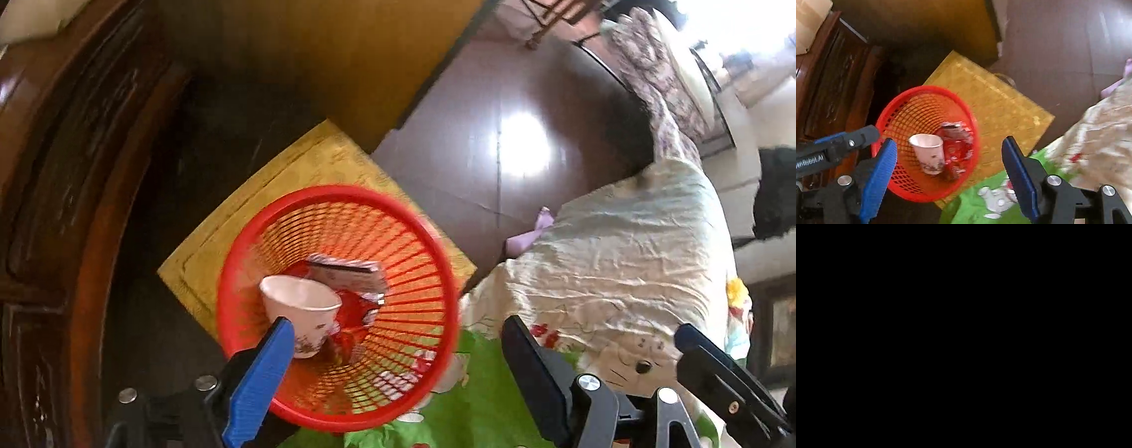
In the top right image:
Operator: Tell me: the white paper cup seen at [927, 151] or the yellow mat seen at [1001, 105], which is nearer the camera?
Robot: The white paper cup.
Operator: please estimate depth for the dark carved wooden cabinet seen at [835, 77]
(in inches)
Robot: 20.1 inches.
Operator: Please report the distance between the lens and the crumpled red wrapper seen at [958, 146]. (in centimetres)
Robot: 44.5 centimetres.
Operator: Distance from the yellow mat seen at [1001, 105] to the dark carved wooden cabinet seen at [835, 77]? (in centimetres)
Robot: 46.6 centimetres.
